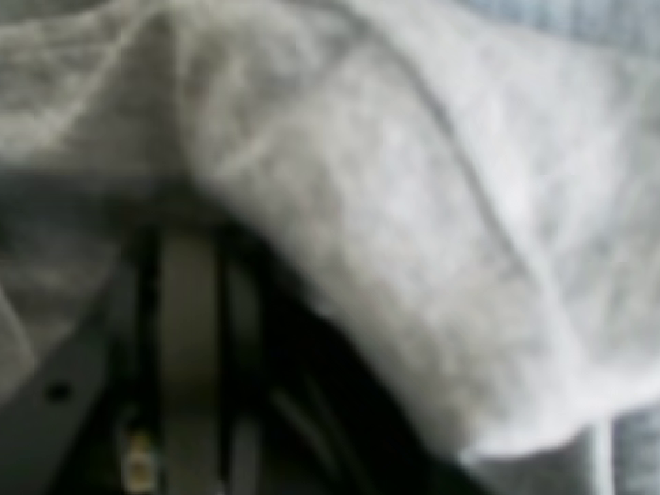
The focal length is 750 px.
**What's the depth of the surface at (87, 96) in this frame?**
11.1 cm

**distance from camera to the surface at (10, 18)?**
11.5 cm

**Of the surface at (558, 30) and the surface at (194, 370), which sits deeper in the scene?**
the surface at (558, 30)

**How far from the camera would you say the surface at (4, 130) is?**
11.2 cm

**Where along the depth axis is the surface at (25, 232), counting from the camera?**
11.9 cm

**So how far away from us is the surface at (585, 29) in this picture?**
11.4 cm

